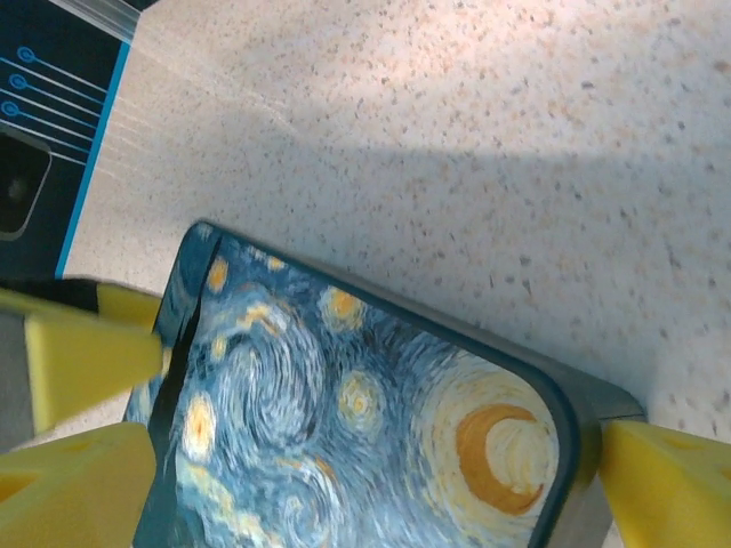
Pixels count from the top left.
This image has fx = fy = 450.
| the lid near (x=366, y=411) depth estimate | 4.3 inches. |
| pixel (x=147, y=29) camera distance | 21.9 inches. |
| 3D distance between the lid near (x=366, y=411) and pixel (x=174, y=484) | 3.8 inches. |
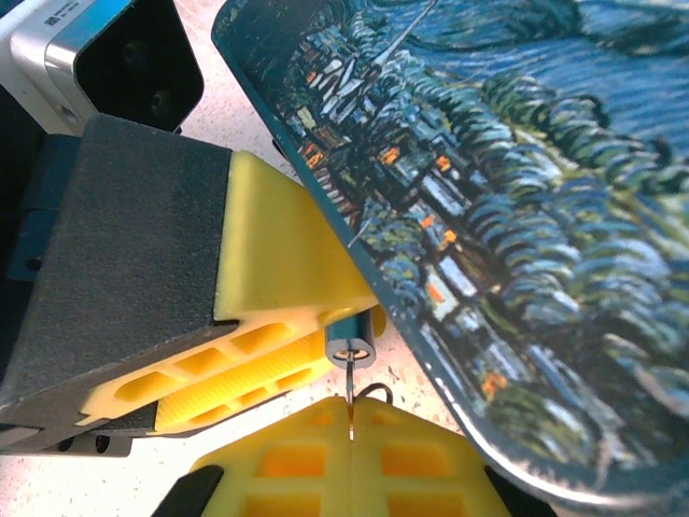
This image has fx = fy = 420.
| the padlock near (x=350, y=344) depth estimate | 3.6 inches. |
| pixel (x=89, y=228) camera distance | 2.9 inches. |
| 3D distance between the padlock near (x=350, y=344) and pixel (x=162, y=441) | 6.9 inches. |
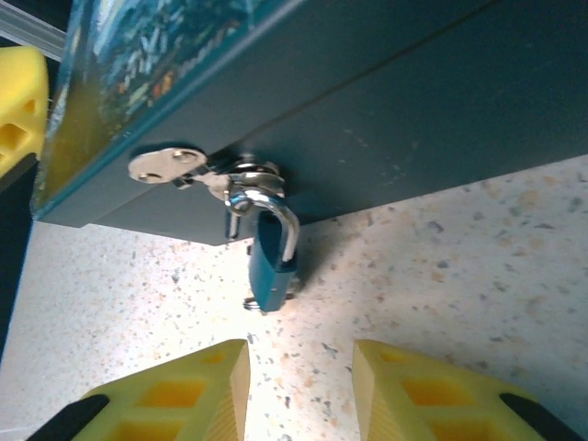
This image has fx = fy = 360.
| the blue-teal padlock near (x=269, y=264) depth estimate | 4.0 inches. |
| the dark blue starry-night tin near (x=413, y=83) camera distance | 2.2 inches. |
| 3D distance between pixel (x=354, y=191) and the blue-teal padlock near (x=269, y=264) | 1.2 inches. |
